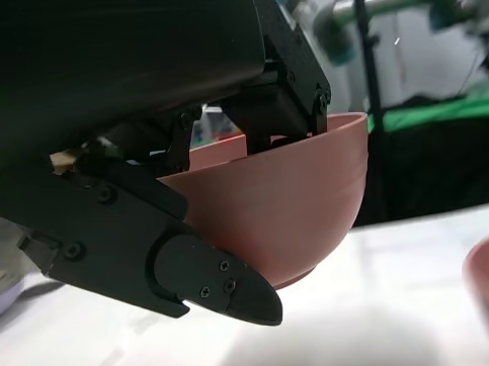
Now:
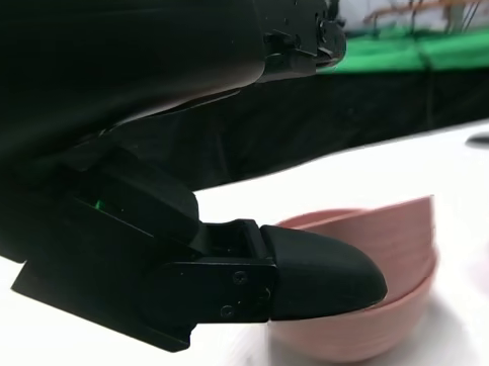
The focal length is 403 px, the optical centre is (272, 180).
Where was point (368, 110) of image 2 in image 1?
out of view
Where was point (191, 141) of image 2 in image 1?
hidden
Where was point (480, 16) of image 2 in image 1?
out of view
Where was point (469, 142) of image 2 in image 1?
out of view
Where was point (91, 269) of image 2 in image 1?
on the gripper
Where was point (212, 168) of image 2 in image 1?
[370, 224]
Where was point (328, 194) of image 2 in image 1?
out of view
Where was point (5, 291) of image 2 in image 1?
hidden
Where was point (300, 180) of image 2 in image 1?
out of view
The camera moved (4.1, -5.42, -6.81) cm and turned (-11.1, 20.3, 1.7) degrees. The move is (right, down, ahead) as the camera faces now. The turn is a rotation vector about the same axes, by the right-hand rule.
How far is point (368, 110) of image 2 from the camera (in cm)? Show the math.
Same point in image 1: out of view, so can't triangulate
Estimated depth ≈ 94.2 cm
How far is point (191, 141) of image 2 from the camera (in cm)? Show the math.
Same point in image 1: hidden, so can't triangulate
Estimated depth ≈ 97.9 cm
